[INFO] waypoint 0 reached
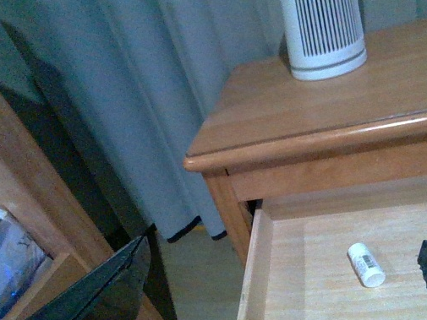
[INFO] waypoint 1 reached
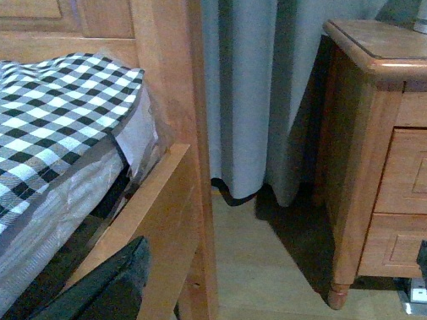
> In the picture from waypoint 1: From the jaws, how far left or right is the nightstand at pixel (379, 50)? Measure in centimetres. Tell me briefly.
It's 15.4 cm right.
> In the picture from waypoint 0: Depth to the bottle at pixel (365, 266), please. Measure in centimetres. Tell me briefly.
About 44.0 cm.
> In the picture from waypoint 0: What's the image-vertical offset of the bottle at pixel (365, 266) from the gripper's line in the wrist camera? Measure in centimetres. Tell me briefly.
Nudge it 24.8 cm down.
